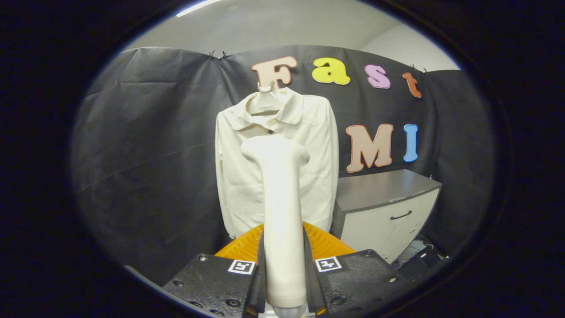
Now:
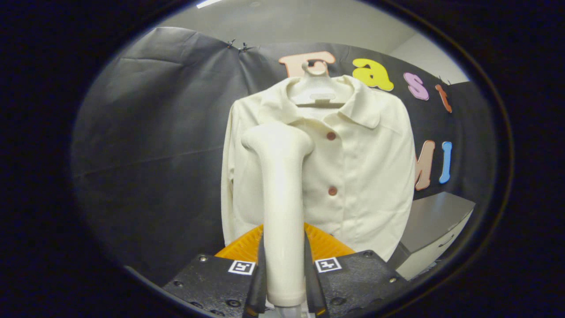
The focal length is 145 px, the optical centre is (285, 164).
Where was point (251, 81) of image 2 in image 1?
[231, 85]
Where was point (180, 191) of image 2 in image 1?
[189, 173]
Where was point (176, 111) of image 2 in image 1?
[179, 120]
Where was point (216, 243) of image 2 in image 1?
[214, 209]
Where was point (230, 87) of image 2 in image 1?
[215, 95]
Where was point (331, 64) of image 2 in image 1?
[293, 68]
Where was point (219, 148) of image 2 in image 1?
[212, 142]
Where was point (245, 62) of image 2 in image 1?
[225, 69]
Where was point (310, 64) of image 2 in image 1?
[276, 70]
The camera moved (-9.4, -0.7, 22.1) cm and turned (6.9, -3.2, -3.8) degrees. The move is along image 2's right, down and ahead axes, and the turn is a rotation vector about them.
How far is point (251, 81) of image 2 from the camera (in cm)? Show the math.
Match in image 1: (231, 85)
Lens distortion: too large to triangulate
Estimated depth ≈ 58.1 cm
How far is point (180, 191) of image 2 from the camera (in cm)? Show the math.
Match in image 1: (189, 173)
Lens distortion: too large to triangulate
Estimated depth ≈ 32.5 cm
